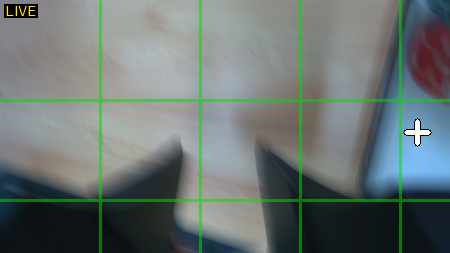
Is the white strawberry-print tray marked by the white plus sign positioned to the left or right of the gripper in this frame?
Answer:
Right.
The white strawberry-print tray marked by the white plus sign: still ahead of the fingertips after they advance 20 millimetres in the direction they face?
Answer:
No.
